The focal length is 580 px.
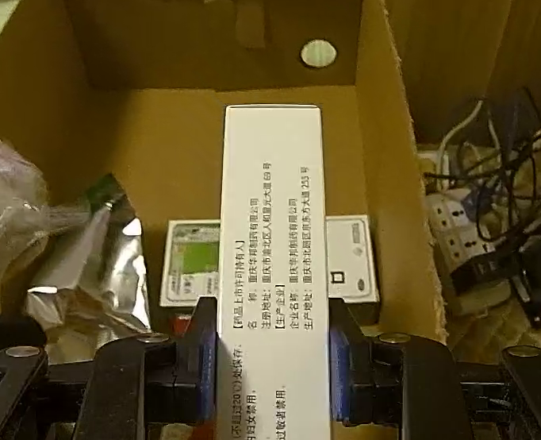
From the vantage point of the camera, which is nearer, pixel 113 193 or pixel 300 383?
pixel 300 383

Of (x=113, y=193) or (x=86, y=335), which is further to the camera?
(x=113, y=193)

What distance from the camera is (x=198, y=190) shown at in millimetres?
388

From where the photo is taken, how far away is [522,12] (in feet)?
2.44

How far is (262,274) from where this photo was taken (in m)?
0.13

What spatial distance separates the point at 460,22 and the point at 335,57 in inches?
16.97

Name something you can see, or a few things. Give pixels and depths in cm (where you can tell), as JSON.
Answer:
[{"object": "small white carton", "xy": [352, 264], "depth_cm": 31.3}, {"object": "foil pouch", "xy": [94, 279], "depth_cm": 28.6}, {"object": "long white medicine box", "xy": [270, 256], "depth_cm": 13.0}, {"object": "open cardboard box", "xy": [375, 64]}]

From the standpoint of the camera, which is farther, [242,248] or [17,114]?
[17,114]

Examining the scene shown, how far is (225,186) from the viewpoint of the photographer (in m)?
0.13

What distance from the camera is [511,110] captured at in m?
0.84

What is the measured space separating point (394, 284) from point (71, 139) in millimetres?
252

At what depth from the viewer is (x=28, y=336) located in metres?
0.15

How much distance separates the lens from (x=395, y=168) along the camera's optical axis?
0.27 meters

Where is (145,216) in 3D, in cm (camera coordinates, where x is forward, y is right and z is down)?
(37.7, -8.0, -0.2)

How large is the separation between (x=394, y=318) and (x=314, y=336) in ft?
0.51

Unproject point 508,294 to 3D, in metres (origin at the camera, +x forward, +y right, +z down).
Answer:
(0.675, 0.286, 0.093)

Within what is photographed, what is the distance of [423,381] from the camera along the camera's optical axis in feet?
0.27

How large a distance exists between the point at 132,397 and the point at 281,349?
48 mm
